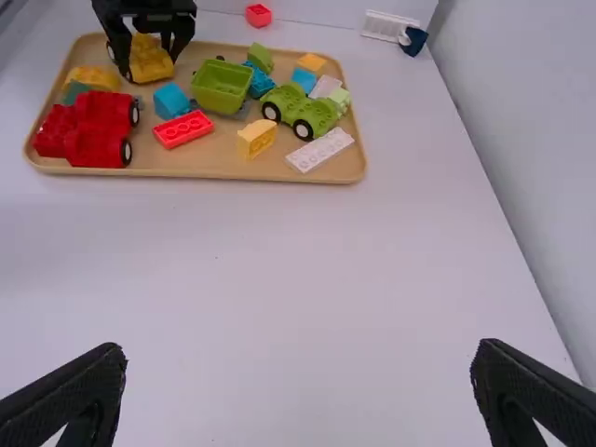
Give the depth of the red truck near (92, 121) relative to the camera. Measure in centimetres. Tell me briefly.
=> Along the camera's viewing axis, the red truck near (92, 121) is 38.8 cm out.
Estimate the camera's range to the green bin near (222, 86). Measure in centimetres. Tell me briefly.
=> From the viewpoint of this photo, the green bin near (222, 86) is 46.9 cm away.
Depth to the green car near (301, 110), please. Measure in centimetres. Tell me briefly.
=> The green car near (301, 110) is at a depth of 46.6 cm.
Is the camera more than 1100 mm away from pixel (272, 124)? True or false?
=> False
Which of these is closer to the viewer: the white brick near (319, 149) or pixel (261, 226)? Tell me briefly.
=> Of the white brick near (319, 149) and pixel (261, 226), the shallower in depth is pixel (261, 226).
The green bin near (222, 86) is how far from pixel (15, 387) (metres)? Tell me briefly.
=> Straight-line distance, pixel (15, 387) to the green bin near (222, 86): 0.379 m.
